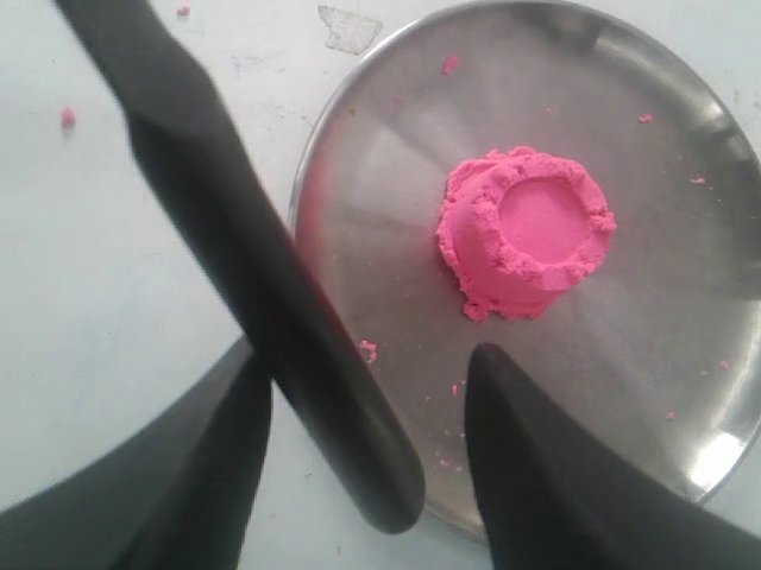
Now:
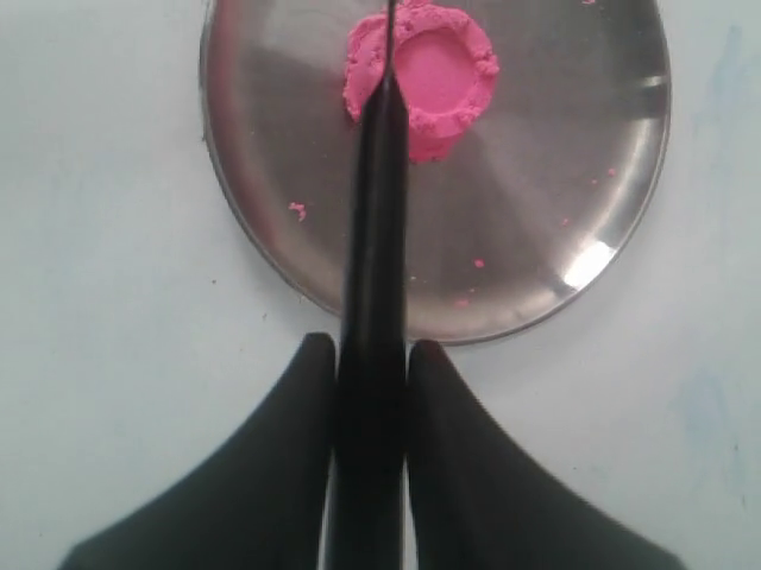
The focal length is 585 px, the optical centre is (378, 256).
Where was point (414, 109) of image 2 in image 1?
[520, 254]
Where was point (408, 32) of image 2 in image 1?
[520, 175]
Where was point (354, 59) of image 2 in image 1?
[454, 198]
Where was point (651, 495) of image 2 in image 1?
out of view
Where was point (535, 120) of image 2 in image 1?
[642, 292]
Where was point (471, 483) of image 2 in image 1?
on the gripper
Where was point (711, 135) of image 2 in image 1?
out of view
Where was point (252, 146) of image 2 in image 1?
[332, 271]
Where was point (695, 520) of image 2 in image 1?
out of view
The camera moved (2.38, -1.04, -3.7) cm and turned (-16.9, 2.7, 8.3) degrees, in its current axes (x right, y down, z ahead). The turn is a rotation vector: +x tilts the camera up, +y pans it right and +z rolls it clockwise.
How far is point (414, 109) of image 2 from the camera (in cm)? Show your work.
Match in image 1: (520, 254)
Lens distortion: small
Corrected for the turn = (520, 254) rotated by (16.9, -2.7, -8.3) degrees = (483, 58)
Disparity in x = 483 - 414 = 69 px
Pixels from centre = 483 - 378 = 105 px
Depth = (focal length * move right - pixels from centre * move ahead) / disparity = (585 * 2.38 - 105 * (-3.7)) / 69 = (1392.3 - (-388.5)) / 69 = 1780.8 / 69 = 25.8 cm
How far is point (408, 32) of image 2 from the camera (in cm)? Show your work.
Match in image 1: (520, 175)
Lens distortion: small
Corrected for the turn = (520, 175) rotated by (16.9, -2.7, -8.3) degrees = (476, -32)
Disparity in x = 476 - 408 = 68 px
Pixels from centre = 476 - 378 = 98 px
Depth = (focal length * move right - pixels from centre * move ahead) / disparity = (585 * 2.38 - 98 * (-3.7)) / 68 = (1392.3 - (-362.6)) / 68 = 1754.9 / 68 = 25.8 cm
